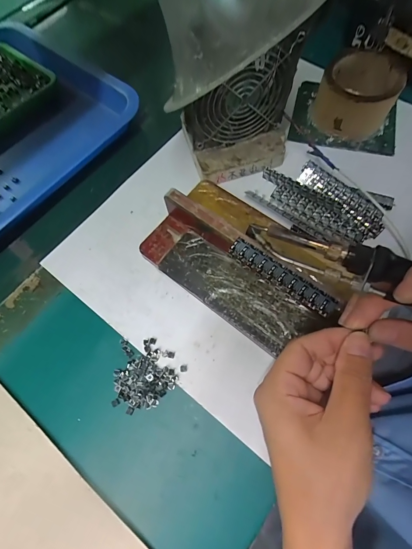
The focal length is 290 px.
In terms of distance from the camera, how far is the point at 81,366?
0.30 metres

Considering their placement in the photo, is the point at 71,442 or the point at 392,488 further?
the point at 71,442

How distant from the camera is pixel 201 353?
11.96 inches

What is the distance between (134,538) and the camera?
0.24m

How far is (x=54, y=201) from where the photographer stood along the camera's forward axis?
1.301 feet

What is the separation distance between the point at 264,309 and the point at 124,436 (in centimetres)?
18.3

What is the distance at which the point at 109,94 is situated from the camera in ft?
1.41

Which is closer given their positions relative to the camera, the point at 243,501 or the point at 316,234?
the point at 243,501

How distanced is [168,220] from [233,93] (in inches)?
6.03

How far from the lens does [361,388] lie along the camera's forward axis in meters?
0.18

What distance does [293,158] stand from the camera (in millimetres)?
399

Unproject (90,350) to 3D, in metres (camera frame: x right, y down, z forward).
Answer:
(-0.123, 0.081, 0.311)

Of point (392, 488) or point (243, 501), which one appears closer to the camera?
point (392, 488)

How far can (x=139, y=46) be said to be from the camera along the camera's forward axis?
586 millimetres

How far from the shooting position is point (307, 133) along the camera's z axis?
408 millimetres

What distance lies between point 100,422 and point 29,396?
0.08m

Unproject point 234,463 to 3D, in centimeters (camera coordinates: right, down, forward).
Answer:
(2.6, 17.2, 26.6)

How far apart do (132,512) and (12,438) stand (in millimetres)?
134

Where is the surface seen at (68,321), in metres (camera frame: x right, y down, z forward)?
(-0.154, 0.052, 0.324)

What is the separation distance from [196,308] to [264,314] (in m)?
0.07

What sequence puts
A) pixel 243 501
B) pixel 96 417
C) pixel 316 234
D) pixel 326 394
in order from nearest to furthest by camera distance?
pixel 326 394, pixel 243 501, pixel 96 417, pixel 316 234

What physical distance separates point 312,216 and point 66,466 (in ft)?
1.20

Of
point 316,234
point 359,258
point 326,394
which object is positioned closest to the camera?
point 359,258
